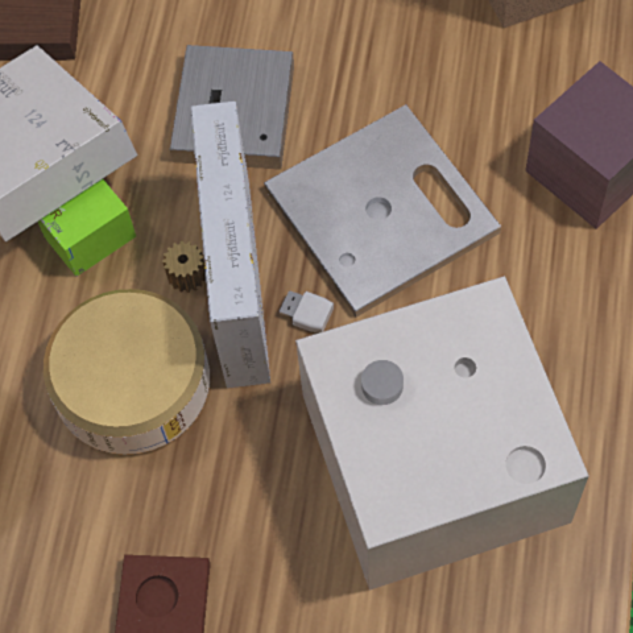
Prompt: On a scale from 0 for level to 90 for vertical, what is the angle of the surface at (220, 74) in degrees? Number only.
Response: 0

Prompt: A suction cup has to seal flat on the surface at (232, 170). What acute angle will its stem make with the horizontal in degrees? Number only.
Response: 90

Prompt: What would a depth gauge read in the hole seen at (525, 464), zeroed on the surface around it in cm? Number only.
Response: 0.4

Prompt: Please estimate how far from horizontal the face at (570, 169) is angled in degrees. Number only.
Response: 90

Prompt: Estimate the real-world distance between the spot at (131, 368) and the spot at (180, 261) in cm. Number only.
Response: 8.0

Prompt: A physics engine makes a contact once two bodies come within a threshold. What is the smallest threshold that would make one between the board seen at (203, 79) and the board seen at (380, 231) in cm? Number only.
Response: 0.6

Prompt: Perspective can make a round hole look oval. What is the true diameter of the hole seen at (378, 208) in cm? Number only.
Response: 1.5

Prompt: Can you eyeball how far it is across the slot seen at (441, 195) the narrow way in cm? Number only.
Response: 1.6

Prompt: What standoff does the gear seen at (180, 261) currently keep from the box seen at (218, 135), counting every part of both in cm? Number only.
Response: 0.5

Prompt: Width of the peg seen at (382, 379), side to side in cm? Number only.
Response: 2.1

